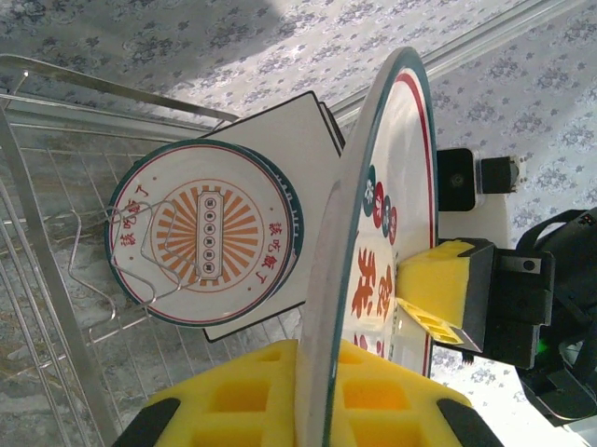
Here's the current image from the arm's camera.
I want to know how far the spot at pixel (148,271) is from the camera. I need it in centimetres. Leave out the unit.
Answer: 35.3
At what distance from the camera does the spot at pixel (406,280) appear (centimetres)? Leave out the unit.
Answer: 17.5
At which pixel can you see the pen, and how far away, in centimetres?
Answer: Not found.
